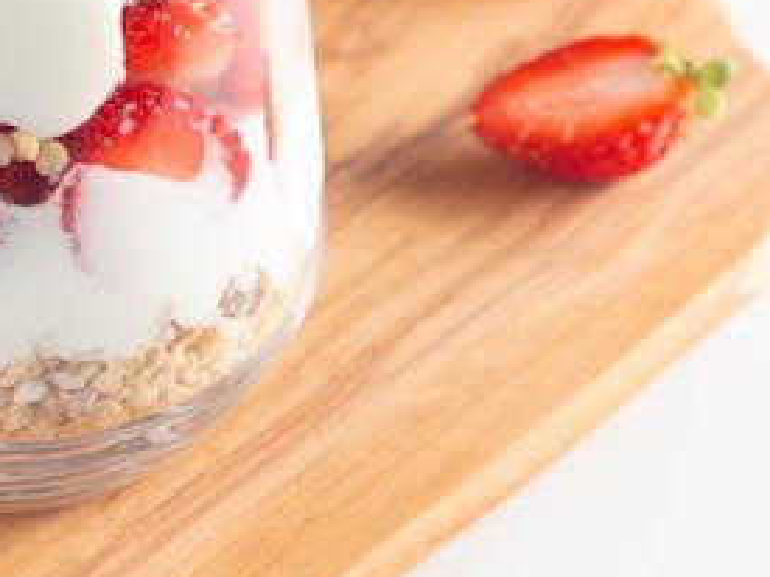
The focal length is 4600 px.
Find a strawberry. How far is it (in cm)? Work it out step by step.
Location: (595, 107)
Opposite edges: (471, 127), (729, 77)
Size in the image = √((729 − 471)² + (127 − 77)²) = 263 px
Actual size ≈ 4.1 cm
Depth = focal length × actual size ÷ size in the image = 4600 × 4.1 ÷ 263 = 71.7 cm
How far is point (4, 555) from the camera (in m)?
0.639
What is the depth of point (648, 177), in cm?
71.9
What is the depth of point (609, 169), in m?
0.711
